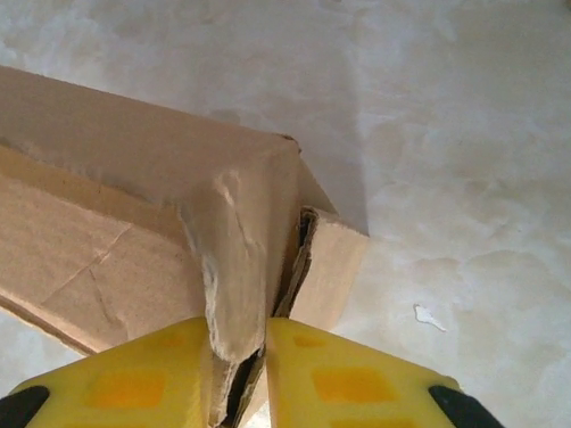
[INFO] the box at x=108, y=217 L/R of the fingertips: left
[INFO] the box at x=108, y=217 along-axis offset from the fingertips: 2.9 cm
